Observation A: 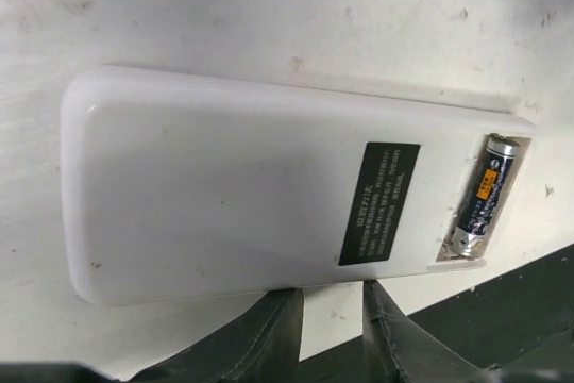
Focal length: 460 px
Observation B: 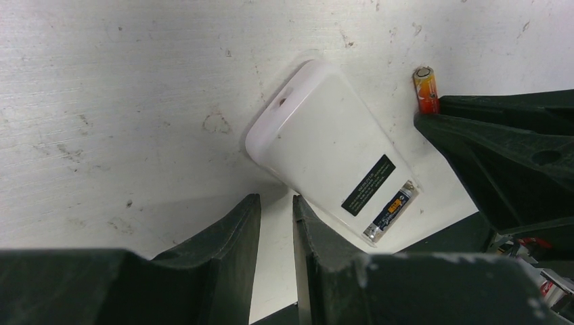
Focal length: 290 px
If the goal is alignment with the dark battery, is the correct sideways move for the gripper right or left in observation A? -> right
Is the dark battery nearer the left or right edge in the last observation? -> right
